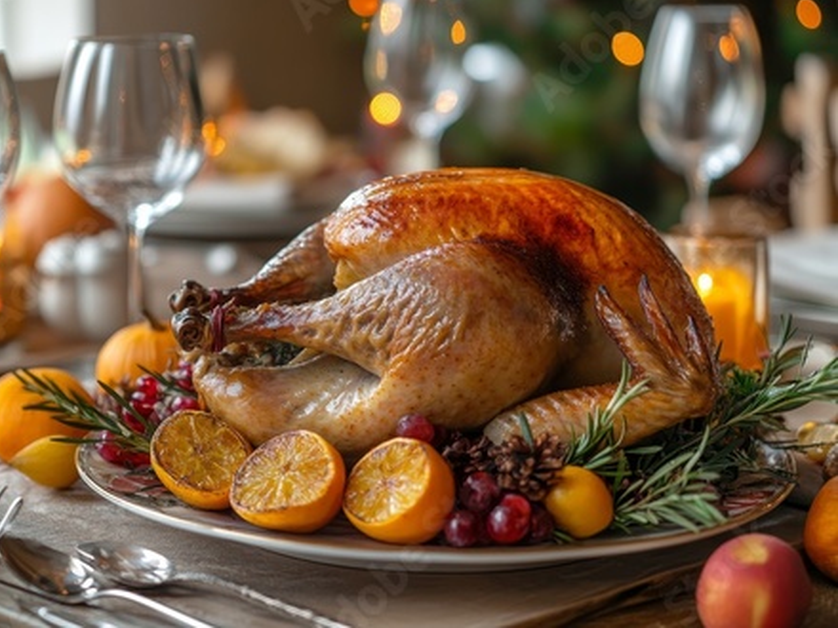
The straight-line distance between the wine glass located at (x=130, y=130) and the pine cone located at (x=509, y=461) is 0.5 meters.
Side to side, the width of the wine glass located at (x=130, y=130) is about 0.1 meters.
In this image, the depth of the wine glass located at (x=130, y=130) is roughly 1.5 meters.
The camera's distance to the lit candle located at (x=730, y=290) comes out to 1.4 meters.
